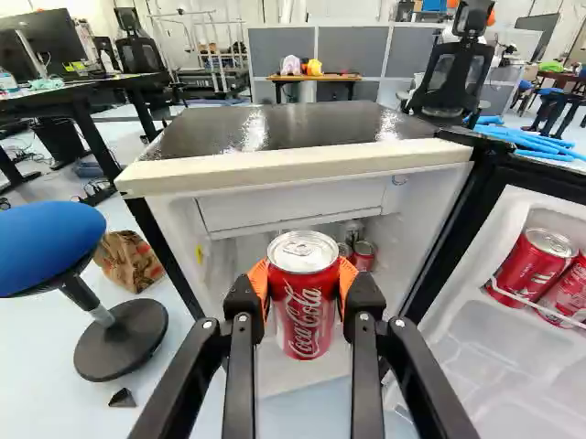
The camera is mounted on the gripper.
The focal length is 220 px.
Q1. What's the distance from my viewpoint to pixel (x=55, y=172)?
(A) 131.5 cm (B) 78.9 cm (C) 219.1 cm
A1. C

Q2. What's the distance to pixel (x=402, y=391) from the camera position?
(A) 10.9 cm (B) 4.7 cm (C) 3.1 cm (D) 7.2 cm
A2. A

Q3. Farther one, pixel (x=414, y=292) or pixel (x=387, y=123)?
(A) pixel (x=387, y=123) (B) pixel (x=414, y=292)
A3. B

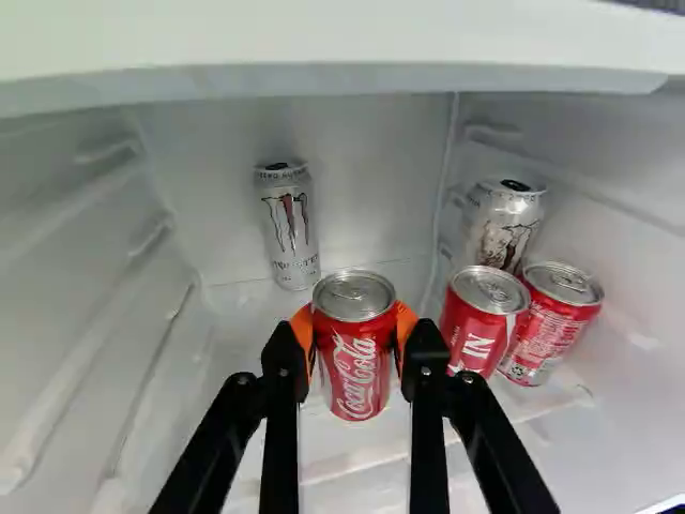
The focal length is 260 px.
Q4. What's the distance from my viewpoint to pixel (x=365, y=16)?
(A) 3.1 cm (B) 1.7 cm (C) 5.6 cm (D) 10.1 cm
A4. C

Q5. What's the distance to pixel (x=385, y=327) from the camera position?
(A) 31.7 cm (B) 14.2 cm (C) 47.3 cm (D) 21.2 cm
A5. B

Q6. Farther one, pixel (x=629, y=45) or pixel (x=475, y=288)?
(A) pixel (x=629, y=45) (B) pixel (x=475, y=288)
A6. B

